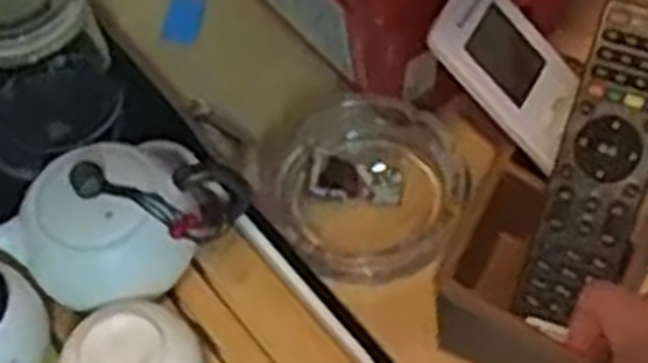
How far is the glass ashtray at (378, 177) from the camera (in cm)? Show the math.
Opposite edges: (261, 188), (471, 188)
Actual span ≈ 11.4 cm
Apparent span = 471 - 261 = 210 px
Focal length ≈ 1190 px
Depth = focal length × actual span / apparent span = 1190 × 11.4 / 210 = 64.6 cm
